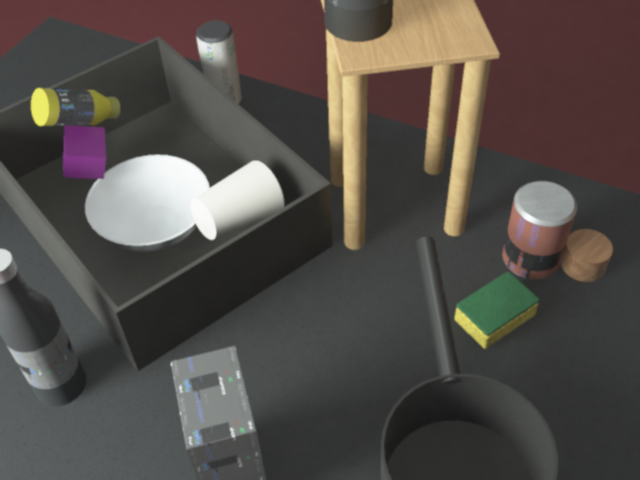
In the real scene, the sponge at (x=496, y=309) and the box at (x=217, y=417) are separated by 0.391 m, point to point.
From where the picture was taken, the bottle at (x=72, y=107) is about 1.079 m away.
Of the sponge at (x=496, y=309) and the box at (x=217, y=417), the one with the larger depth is the sponge.
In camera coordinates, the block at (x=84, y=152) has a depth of 1.075 m.
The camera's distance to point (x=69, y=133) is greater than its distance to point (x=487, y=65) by 0.213 m.
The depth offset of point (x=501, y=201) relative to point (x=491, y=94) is -1.373 m.
